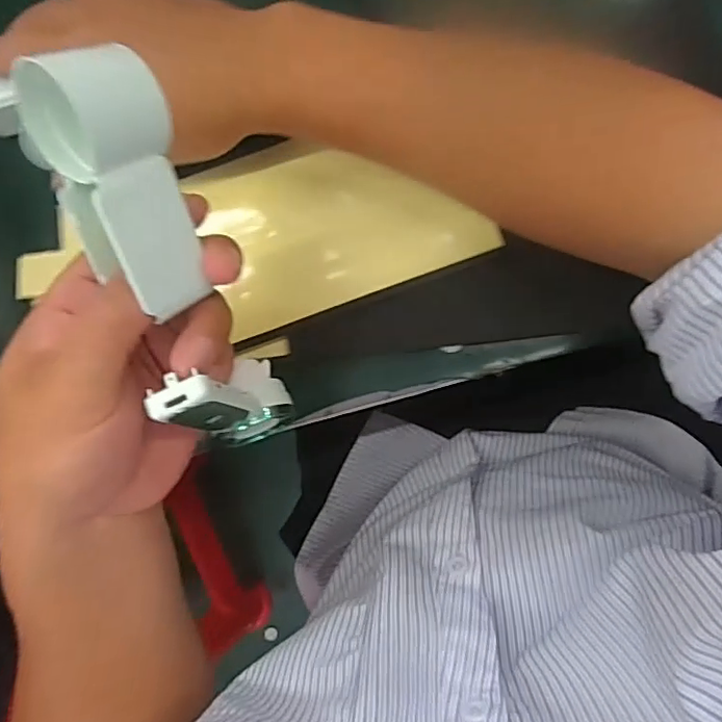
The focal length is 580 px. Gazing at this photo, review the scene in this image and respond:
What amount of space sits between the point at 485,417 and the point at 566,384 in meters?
0.08

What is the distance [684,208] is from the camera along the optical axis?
0.22 metres

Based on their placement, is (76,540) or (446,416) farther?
(446,416)

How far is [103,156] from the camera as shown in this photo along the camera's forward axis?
19.1 cm

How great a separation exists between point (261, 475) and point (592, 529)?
84.5 centimetres

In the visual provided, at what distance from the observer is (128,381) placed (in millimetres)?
231

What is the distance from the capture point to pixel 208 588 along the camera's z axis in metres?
1.03

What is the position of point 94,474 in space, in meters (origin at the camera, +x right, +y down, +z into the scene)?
(-0.097, 0.041, 0.229)

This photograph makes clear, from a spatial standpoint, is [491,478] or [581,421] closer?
[491,478]

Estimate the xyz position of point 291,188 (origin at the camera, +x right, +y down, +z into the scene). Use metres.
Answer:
(-0.039, -0.099, 0.334)

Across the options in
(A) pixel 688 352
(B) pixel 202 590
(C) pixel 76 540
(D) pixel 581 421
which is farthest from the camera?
(B) pixel 202 590

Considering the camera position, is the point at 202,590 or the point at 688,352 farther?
the point at 202,590

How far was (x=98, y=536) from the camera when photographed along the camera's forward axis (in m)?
0.26

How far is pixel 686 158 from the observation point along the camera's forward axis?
0.21 meters

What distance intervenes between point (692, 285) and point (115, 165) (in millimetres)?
202

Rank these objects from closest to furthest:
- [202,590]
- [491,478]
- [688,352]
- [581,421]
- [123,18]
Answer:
1. [688,352]
2. [123,18]
3. [491,478]
4. [581,421]
5. [202,590]

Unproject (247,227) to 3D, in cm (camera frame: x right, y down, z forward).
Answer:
(-6.3, -7.6, 33.1)

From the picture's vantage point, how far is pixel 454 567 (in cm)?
31.5

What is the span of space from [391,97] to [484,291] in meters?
0.14

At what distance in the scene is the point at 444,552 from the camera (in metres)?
0.32

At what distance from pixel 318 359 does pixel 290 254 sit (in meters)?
0.07

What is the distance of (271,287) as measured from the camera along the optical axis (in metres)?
0.34

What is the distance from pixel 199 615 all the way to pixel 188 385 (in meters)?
0.89
